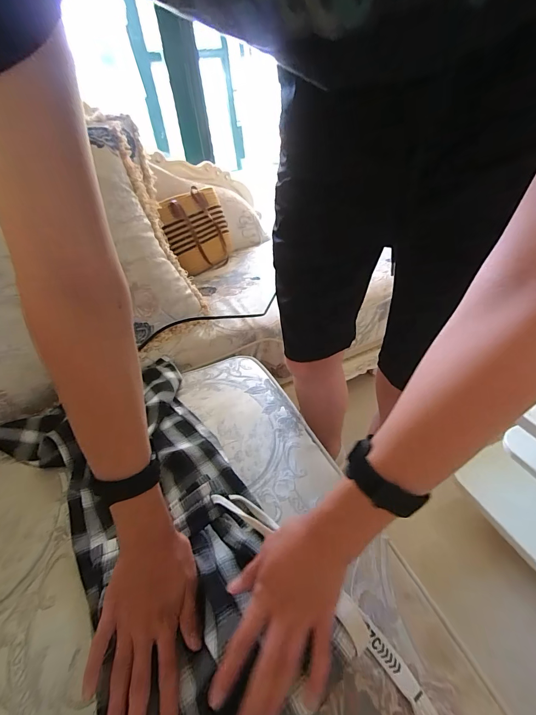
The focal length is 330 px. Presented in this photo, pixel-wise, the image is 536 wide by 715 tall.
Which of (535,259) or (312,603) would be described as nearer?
(535,259)

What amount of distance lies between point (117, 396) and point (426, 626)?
0.40 meters

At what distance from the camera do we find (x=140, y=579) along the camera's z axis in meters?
0.34

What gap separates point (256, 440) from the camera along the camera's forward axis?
0.57 meters

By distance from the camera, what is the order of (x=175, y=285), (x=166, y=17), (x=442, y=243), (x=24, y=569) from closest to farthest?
1. (x=442, y=243)
2. (x=24, y=569)
3. (x=175, y=285)
4. (x=166, y=17)

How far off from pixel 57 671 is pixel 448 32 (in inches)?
27.43

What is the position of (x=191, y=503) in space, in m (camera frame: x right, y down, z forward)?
(-0.102, 0.193, 0.439)

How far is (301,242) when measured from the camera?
1.557 ft

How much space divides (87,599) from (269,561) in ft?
0.81

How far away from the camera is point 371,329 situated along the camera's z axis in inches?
40.22

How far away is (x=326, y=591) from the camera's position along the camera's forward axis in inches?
11.50

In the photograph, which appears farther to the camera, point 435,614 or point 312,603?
point 435,614

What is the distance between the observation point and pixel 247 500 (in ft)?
1.49

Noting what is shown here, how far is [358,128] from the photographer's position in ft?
1.17

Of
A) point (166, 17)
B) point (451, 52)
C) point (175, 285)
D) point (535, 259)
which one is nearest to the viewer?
point (535, 259)

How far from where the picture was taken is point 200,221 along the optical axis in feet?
3.68

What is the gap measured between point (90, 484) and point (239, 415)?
257mm

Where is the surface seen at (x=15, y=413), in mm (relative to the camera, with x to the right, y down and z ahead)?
(-484, 106, 631)

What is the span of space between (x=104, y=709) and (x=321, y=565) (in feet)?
0.79

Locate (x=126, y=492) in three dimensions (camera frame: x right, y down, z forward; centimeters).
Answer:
(-21.5, 20.5, 50.2)

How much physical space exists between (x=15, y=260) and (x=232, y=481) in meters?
0.37

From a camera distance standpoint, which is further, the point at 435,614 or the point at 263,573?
the point at 435,614

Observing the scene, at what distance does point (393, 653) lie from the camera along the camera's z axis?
0.33 metres
